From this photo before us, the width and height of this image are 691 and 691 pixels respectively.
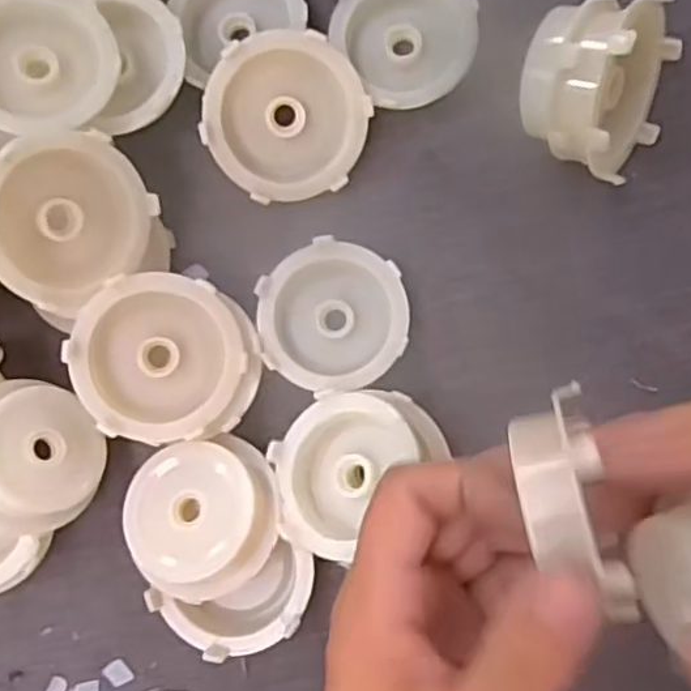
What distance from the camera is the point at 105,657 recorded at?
291 millimetres

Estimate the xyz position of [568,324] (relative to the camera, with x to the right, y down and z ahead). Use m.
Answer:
(0.083, -0.008, 0.285)

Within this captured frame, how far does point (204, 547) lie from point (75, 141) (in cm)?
14.1

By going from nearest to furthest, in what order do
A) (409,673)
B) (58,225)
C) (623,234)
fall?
(409,673)
(58,225)
(623,234)

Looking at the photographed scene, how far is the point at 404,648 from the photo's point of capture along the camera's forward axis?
199 millimetres

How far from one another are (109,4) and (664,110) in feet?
0.674

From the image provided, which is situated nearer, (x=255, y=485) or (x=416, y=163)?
(x=255, y=485)

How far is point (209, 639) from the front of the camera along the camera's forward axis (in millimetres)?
273

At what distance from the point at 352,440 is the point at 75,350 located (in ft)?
0.322

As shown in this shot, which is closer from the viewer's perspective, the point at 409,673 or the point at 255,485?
the point at 409,673

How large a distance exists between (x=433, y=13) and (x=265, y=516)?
19.5 centimetres

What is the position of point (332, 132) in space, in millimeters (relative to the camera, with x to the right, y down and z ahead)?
(-5, -79, 286)

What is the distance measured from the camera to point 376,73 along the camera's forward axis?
29.7cm

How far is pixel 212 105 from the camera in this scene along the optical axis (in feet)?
0.880

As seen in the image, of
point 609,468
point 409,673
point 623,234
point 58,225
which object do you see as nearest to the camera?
point 609,468

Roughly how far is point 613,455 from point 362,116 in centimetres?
16.0

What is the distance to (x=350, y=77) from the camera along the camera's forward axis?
27.5 centimetres

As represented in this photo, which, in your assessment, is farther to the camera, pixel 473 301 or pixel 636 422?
pixel 473 301

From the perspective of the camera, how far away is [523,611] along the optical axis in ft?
0.587

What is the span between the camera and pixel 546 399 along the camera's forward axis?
11.08 inches

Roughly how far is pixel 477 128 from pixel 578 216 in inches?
2.01

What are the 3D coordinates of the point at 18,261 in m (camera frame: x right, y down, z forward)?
(-0.108, -0.028, 0.255)

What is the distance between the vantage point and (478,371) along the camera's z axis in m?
0.284
